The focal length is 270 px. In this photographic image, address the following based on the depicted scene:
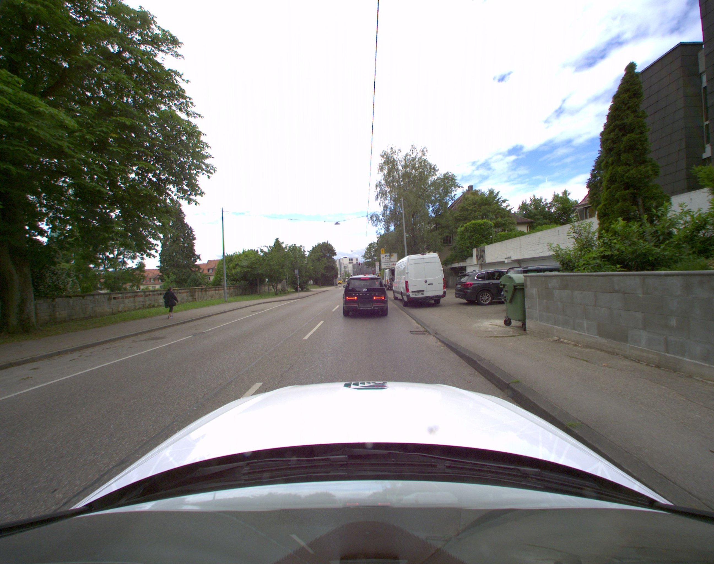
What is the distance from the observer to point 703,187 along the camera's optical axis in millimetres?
4235

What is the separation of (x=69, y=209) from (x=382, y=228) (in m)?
25.8

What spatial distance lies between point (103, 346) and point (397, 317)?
9536mm

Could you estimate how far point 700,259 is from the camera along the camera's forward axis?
15.3 ft

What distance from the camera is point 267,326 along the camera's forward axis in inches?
383

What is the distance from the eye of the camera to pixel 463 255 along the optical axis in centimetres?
2551

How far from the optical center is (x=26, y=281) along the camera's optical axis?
10.2 m

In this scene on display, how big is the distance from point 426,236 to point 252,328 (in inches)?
882

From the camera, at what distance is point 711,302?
9.92 feet

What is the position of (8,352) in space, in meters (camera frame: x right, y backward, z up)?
(-9.80, -7.40, -1.97)

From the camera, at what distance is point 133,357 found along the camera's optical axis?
21.0 feet

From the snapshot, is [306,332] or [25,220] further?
[25,220]

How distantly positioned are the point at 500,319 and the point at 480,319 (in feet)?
1.96

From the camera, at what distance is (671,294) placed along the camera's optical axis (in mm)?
3396

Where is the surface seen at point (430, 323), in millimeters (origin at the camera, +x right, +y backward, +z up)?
(2290, -8957, -1414)

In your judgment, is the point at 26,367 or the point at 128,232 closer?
the point at 26,367

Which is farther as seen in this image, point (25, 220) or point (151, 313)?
point (151, 313)

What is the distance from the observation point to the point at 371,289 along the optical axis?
10.5m

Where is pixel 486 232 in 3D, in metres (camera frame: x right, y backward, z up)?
(10.20, -21.95, 3.93)

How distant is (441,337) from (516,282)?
7.50ft

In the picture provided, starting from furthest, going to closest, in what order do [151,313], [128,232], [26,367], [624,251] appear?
[151,313], [128,232], [26,367], [624,251]

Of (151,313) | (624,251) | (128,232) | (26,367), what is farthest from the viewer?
(151,313)

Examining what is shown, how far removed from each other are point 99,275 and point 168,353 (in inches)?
1984
